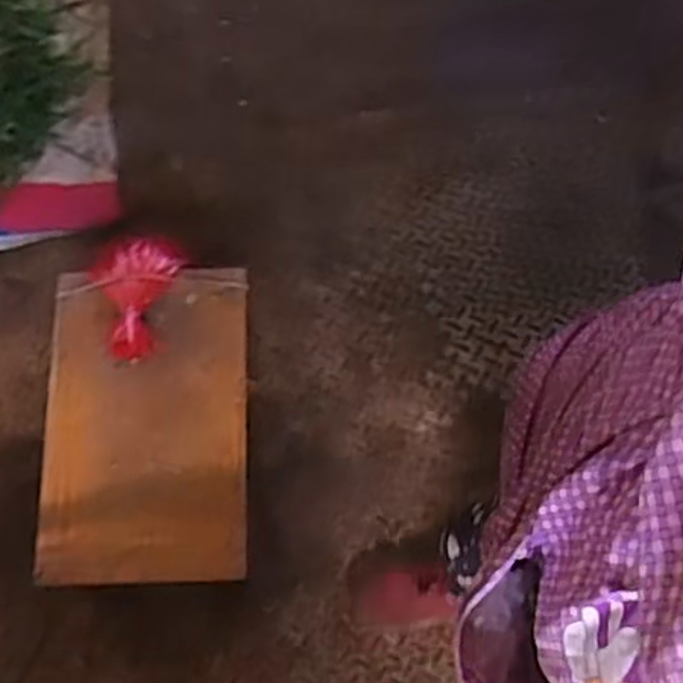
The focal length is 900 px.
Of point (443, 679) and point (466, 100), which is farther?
point (466, 100)

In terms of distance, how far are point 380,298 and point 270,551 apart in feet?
1.599

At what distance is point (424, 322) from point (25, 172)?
2.654 ft

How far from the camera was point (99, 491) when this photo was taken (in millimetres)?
1172

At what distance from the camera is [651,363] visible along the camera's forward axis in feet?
1.487

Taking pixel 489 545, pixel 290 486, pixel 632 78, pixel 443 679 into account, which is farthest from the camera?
pixel 632 78

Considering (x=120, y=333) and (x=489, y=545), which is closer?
(x=489, y=545)

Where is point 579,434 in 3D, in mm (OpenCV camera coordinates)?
(139, 55, 524)

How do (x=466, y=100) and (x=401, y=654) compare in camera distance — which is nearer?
(x=401, y=654)

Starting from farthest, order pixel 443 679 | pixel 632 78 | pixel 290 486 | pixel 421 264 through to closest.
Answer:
pixel 632 78, pixel 421 264, pixel 290 486, pixel 443 679

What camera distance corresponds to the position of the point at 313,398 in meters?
1.500

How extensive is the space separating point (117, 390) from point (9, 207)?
580 mm

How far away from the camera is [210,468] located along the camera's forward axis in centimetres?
120.0

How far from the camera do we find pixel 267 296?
1621 mm

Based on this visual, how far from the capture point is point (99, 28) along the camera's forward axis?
198.5cm

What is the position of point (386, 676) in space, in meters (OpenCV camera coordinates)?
(0.065, 0.485, 1.267)

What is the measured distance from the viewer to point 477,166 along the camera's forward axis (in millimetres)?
1728

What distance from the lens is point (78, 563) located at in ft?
3.734

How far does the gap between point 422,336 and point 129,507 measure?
0.613m

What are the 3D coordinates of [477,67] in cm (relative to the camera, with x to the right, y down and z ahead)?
(27.0, -54.0, 185.6)

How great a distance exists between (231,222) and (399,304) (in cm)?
36.1

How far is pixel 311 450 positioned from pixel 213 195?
544mm

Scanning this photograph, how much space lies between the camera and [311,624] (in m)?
1.297
